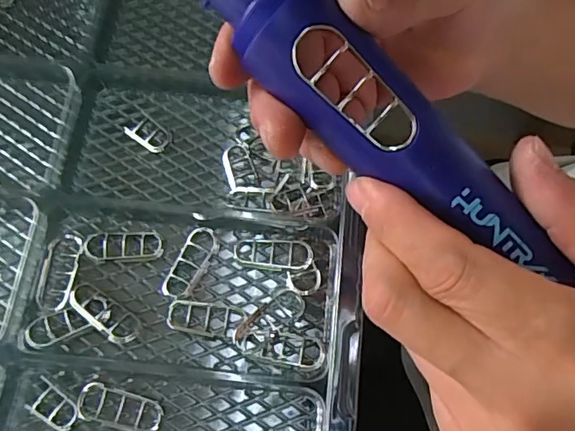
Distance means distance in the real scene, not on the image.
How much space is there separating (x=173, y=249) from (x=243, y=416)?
0.12 metres

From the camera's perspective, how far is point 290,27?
0.556ft

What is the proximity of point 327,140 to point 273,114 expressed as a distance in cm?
2.2

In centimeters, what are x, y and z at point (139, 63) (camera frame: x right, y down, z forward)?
(-11.7, -12.0, 41.5)

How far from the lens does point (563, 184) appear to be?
0.570 feet

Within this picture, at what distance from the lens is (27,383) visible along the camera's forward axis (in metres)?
0.33

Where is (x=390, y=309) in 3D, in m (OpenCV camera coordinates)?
(0.033, 0.030, 0.164)

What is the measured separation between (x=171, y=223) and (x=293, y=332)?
11.4cm

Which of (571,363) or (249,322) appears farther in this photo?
(249,322)

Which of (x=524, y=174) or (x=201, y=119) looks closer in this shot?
(x=524, y=174)

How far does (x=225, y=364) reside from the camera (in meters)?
0.33

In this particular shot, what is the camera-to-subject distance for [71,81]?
1.298 ft

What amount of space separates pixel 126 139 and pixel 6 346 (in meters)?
0.16

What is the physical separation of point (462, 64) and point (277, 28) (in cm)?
11.5

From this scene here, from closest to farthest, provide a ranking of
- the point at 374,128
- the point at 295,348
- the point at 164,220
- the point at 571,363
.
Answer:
the point at 571,363
the point at 374,128
the point at 295,348
the point at 164,220

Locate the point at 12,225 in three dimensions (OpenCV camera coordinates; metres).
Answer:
(-0.193, 0.008, 0.365)

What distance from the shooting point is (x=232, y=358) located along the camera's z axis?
328mm

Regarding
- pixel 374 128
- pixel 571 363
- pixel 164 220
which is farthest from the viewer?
pixel 164 220

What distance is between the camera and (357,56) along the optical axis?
0.567ft

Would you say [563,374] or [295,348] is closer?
[563,374]

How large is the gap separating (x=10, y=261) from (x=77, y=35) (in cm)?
18.9

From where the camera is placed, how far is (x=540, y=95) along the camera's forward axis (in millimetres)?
323

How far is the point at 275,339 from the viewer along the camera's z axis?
13.10 inches
